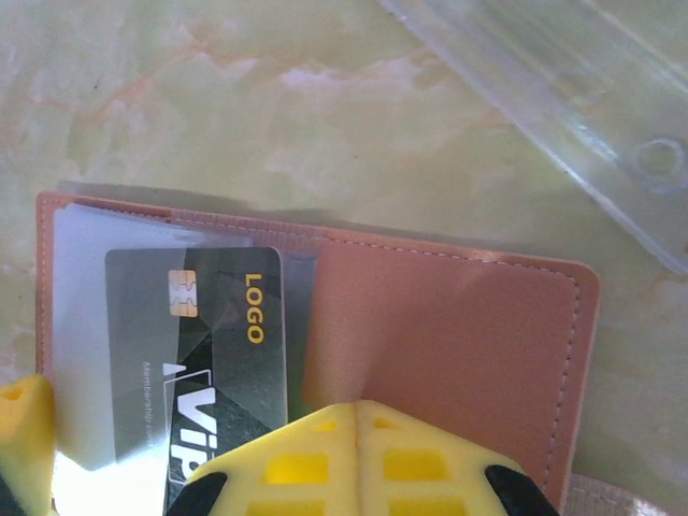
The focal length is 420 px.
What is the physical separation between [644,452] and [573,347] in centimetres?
2.2

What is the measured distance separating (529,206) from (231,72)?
0.276 ft

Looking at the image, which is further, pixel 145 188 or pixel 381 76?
pixel 145 188

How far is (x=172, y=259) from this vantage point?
0.364 ft

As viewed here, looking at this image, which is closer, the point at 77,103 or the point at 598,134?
the point at 598,134

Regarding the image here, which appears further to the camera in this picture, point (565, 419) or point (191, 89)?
point (191, 89)

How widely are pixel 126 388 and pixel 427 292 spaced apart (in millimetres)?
89

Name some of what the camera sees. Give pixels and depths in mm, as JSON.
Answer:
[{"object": "card holder", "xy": [452, 333], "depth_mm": 90}, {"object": "black card", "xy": [204, 361], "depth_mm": 107}]

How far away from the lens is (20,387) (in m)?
0.123

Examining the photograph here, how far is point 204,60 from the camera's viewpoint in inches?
4.59

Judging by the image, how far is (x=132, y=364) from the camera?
0.117 meters

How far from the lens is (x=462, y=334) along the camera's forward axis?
8.9 cm

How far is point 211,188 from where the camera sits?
11.6 centimetres

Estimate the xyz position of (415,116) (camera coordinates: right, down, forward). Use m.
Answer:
(0.015, -0.032, 0.093)

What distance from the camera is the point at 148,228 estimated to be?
0.117 meters

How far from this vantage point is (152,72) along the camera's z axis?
124 mm

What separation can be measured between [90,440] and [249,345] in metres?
0.065

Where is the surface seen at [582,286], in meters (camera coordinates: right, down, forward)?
(0.045, 0.005, 0.080)
